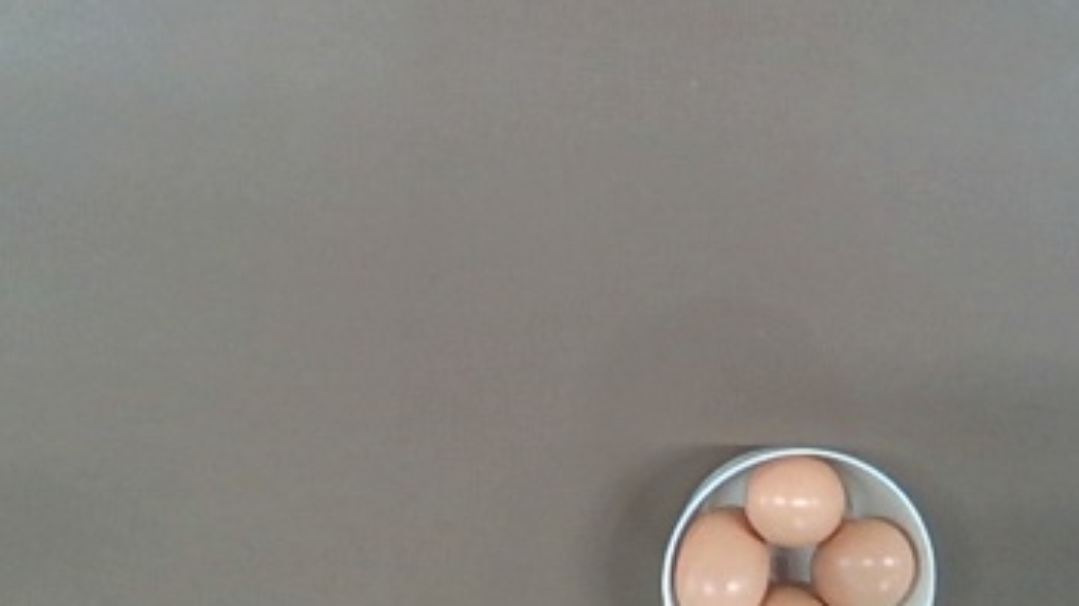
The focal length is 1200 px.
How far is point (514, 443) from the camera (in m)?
0.56
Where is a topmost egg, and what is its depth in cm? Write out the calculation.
Position in the image: (793, 490)
Edge pixels: (746, 500), (845, 500)
Apparent size = 845 − 746 = 99 px
True size ≈ 4.4 cm
Distance from the camera = focal length × true size / apparent size = 1200 × 4.4 / 99 = 53.3 cm
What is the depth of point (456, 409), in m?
0.55
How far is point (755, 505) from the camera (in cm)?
51.4
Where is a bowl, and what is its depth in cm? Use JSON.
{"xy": [876, 496], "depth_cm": 53.1}
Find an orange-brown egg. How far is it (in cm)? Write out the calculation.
Position in the image: (725, 561)
Edge pixels: (675, 570), (768, 570)
Apparent size = 768 − 675 = 93 px
True size ≈ 4.0 cm
Distance from the camera = focal length × true size / apparent size = 1200 × 4.0 / 93 = 51.6 cm
